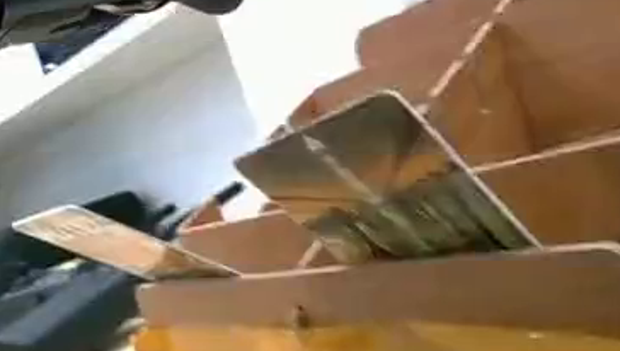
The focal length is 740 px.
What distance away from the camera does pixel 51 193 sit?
42.56 inches

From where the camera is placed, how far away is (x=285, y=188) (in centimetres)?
16.5

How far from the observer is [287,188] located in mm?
165

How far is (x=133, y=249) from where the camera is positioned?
0.238 metres

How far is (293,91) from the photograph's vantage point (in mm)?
584

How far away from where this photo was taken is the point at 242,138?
801 mm

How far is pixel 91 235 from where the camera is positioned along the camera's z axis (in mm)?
225
